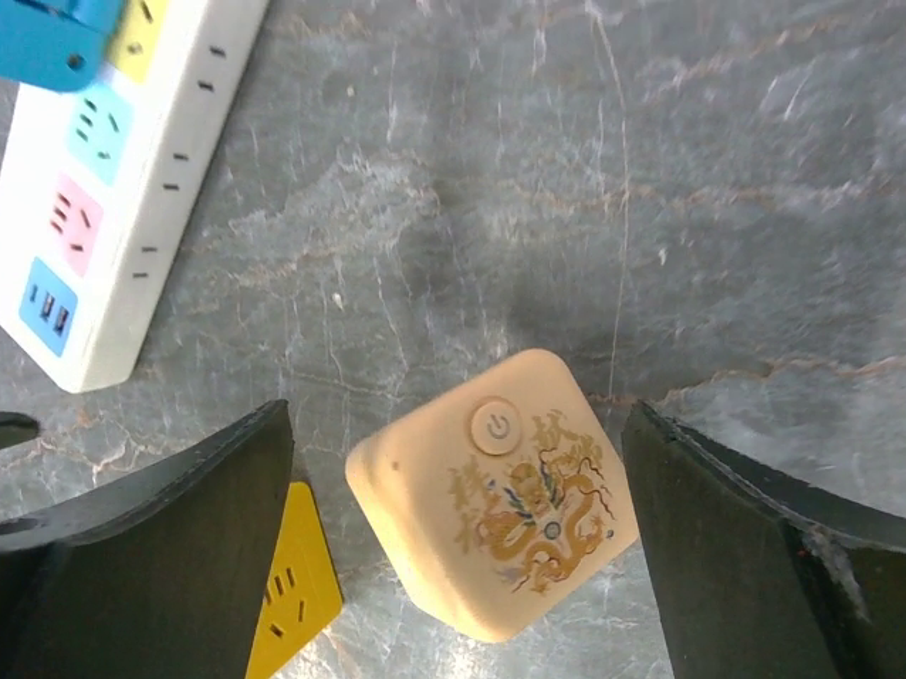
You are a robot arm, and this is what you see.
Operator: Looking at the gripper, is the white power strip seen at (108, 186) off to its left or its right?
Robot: left
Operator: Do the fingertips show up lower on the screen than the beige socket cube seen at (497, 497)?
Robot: no
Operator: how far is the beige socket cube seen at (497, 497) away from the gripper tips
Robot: around 2 cm
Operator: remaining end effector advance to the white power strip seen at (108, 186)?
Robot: around 11 cm
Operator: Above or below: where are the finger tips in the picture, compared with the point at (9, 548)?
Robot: above
